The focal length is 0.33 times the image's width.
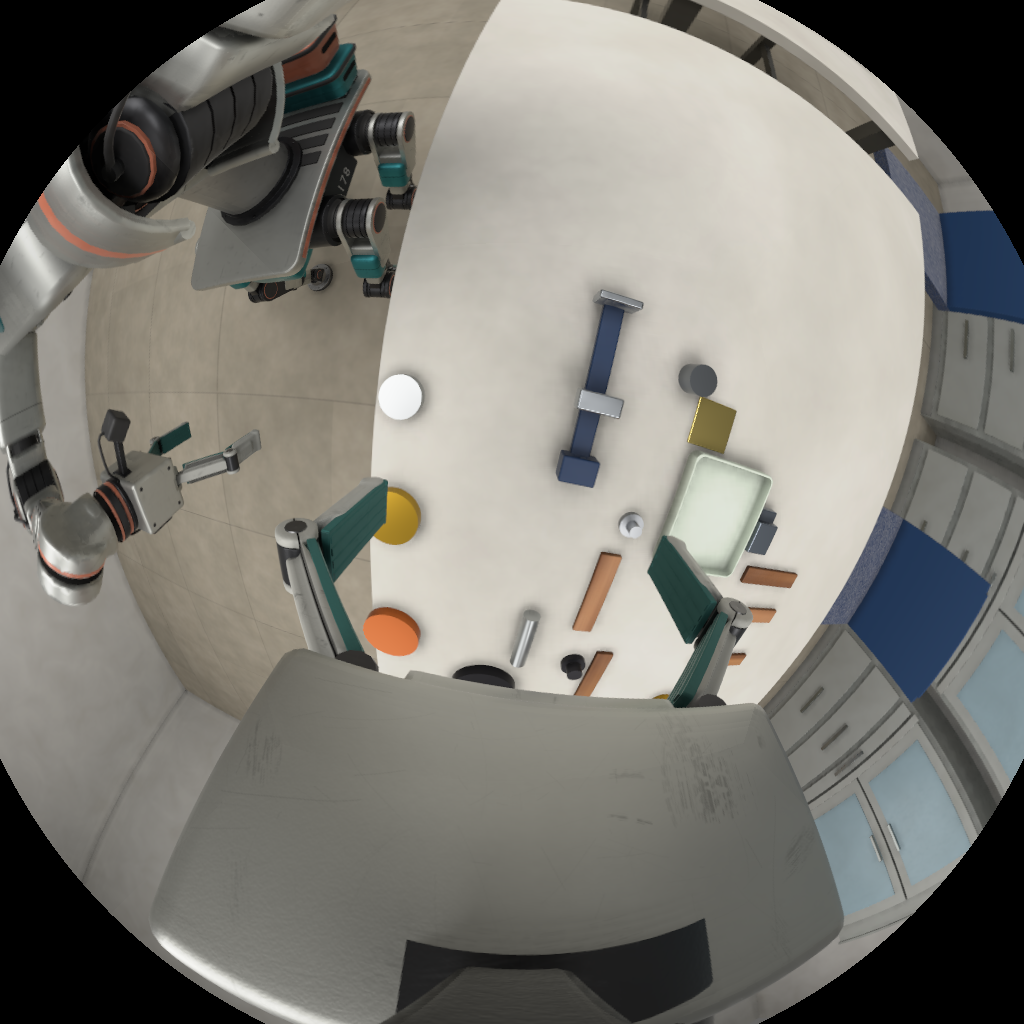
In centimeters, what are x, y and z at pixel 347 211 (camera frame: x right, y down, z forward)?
(-28.1, -51.4, 37.6)

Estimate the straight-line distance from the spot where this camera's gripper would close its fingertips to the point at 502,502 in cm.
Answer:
18.8

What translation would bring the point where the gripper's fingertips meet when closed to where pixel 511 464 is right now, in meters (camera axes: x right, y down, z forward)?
(-0.007, -0.056, 0.169)

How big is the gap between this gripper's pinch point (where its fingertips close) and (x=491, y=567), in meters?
0.229

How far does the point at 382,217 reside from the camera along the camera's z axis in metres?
0.423

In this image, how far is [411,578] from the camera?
0.402 m

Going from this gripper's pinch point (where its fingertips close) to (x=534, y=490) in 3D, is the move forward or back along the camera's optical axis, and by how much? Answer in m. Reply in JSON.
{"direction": "forward", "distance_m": 0.180}

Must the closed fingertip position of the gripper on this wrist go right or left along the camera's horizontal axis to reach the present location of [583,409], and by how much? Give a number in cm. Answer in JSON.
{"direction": "right", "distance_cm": 5.3}

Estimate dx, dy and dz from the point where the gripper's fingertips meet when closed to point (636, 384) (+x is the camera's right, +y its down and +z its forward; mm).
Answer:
(115, -133, 132)

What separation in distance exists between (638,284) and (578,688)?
0.539 m

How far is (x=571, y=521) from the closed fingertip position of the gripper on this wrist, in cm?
20.3

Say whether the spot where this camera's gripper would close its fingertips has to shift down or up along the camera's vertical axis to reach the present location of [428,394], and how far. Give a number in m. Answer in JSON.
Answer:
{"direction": "up", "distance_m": 0.122}

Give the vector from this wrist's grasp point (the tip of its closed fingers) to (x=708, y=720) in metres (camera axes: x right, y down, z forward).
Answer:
(0.029, 0.030, -0.125)

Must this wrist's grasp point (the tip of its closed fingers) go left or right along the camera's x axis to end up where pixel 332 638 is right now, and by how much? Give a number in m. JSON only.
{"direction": "left", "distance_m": 0.050}

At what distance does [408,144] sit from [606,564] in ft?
2.737

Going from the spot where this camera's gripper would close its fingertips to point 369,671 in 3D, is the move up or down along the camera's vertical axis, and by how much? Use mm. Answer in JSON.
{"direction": "down", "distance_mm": 18}

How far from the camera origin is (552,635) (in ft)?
1.434

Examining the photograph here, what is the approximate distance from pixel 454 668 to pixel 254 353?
125.6 centimetres

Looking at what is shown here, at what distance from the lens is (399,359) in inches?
11.71

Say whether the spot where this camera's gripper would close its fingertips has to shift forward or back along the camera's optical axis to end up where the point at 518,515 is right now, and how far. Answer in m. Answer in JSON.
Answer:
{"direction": "forward", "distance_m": 0.192}
